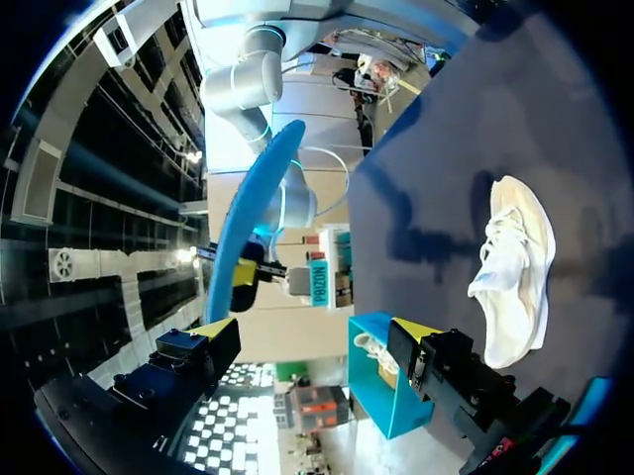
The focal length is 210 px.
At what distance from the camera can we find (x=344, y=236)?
6.468 ft

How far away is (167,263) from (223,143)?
5303 millimetres

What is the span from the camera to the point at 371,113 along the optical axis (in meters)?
2.146

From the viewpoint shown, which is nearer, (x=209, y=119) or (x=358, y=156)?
(x=209, y=119)

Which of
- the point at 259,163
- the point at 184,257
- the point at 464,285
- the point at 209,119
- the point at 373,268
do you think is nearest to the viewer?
the point at 259,163

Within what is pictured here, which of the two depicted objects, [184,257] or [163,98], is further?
[184,257]

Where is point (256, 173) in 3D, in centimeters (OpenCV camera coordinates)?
(-4.4, -5.1, 14.6)

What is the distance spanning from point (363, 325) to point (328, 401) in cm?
369.9

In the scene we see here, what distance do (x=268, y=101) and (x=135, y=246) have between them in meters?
5.630

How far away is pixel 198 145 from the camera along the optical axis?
6.075 meters

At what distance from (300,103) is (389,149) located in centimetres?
212.0

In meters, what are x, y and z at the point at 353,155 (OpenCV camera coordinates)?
(0.448, -1.021, 2.292)

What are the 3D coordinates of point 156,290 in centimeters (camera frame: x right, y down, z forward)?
(-455.1, 137.3, 461.5)

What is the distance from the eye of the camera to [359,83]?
1940mm

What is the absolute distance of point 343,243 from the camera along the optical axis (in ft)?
6.515

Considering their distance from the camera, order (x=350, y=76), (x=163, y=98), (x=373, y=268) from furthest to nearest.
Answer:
(x=163, y=98) > (x=350, y=76) > (x=373, y=268)

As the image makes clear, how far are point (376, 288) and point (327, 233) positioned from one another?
1129 mm

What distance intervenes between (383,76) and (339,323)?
2.922 metres

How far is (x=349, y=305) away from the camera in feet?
6.126

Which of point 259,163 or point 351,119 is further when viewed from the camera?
point 351,119

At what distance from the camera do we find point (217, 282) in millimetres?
156

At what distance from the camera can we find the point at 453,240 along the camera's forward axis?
396 mm

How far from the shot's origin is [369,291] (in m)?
0.860
